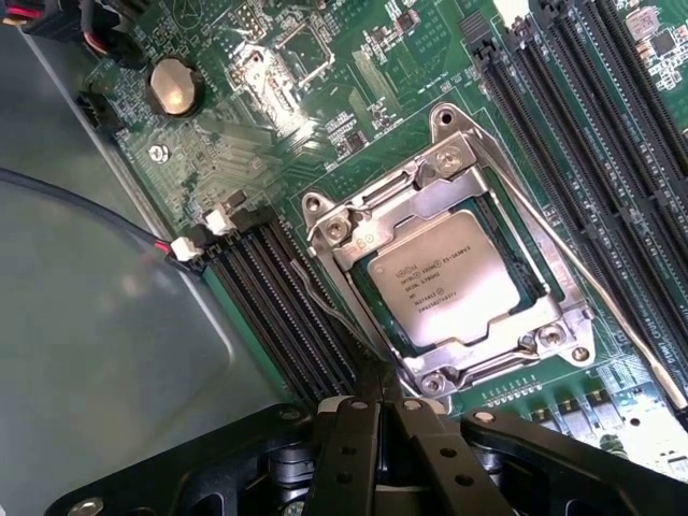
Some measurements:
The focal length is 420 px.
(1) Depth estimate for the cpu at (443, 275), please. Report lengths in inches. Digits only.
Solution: 5.8
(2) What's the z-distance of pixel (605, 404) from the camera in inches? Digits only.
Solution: 5.8
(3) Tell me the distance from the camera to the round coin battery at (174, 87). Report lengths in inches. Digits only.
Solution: 6.3
